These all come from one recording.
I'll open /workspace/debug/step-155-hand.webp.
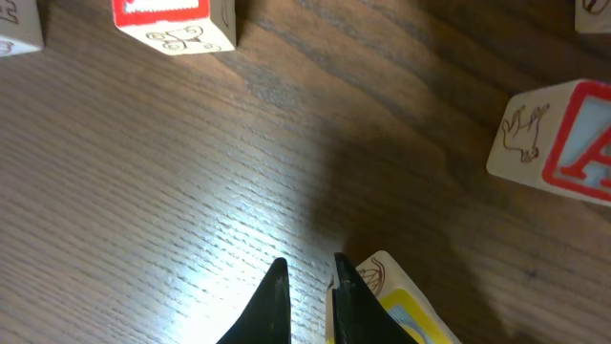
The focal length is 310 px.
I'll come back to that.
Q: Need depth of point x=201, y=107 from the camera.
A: 12.0 centimeters
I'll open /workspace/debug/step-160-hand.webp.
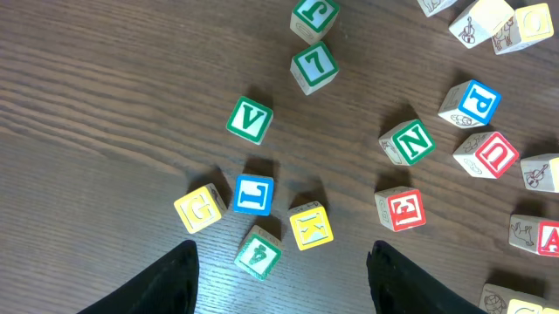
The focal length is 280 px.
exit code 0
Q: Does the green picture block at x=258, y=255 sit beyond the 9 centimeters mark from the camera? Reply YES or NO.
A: YES
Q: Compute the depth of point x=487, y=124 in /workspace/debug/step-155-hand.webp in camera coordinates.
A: 11.2 centimeters
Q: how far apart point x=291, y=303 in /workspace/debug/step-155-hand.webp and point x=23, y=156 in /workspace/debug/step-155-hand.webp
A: 12.6 centimeters
